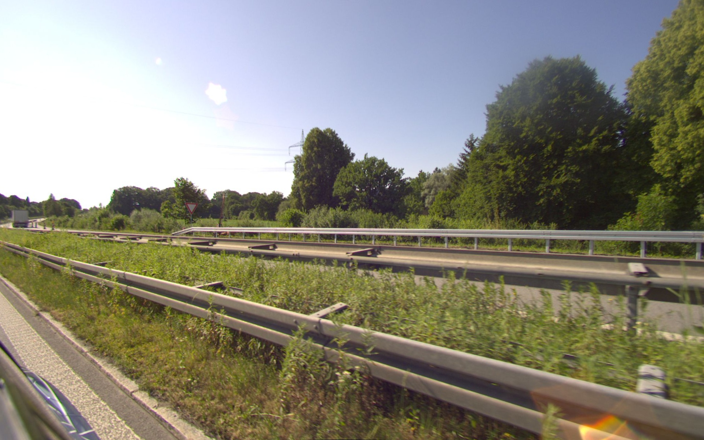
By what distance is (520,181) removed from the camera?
3638cm

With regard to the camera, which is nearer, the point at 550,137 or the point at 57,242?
the point at 57,242

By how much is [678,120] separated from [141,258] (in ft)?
123

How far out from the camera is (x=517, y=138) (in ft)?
122

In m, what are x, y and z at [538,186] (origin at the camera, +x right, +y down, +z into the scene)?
(19.39, -3.21, 36.98)

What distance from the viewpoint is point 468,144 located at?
56.4 metres

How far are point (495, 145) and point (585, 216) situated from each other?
12561 millimetres

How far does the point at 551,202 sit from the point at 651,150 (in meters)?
8.98

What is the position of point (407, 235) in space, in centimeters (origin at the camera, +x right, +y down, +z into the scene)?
(283, 77, 1705)

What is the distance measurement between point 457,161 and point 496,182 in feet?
71.2

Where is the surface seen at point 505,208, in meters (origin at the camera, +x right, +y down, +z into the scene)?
(16.95, -1.08, 38.99)

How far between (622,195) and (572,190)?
16.8 ft

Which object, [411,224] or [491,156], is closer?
[411,224]

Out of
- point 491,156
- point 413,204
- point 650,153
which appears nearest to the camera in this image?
point 650,153

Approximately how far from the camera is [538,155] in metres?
36.6

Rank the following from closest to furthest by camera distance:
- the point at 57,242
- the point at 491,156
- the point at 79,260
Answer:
the point at 79,260 → the point at 57,242 → the point at 491,156

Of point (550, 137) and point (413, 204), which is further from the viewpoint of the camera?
point (413, 204)

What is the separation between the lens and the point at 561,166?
117ft

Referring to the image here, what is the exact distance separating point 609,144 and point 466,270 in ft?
128

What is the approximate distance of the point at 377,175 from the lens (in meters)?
75.4

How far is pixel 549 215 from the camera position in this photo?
36.2 metres

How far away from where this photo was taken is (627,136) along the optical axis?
3350cm

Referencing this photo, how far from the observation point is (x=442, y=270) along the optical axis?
3555mm
